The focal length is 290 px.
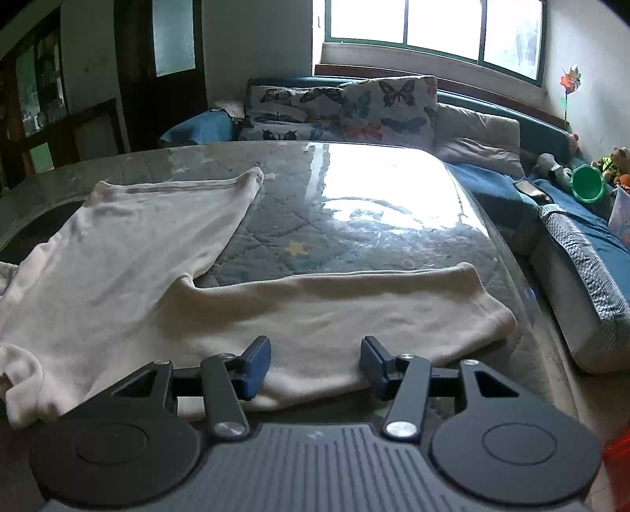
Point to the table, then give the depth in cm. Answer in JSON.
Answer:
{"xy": [393, 196], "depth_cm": 33.3}

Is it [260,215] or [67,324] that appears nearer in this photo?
[67,324]

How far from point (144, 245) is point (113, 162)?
423 millimetres

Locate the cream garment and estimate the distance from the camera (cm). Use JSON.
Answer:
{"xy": [221, 315], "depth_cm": 18.2}

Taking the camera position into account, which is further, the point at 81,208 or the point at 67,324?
the point at 81,208

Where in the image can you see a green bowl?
(588, 182)

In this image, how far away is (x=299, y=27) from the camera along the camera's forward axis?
54.19 inches

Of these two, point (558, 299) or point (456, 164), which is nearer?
point (558, 299)

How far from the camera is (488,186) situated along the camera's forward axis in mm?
1149

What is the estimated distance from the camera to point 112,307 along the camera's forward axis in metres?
0.18

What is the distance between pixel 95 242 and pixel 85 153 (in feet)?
9.67

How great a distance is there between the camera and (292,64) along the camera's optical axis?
1558mm

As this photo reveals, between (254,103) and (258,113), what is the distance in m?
0.09

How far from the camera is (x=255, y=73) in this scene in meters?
1.61

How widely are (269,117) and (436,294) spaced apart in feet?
5.43

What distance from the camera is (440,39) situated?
173.4 cm

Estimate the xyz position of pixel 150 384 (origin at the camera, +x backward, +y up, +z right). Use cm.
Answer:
(-7.5, -3.4, -5.1)

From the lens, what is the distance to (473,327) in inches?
6.82

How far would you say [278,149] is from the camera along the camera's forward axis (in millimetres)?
460

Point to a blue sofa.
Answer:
(582, 236)

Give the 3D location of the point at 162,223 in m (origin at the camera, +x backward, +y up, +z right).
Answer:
(-0.280, 0.054, -0.165)

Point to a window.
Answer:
[433,28]
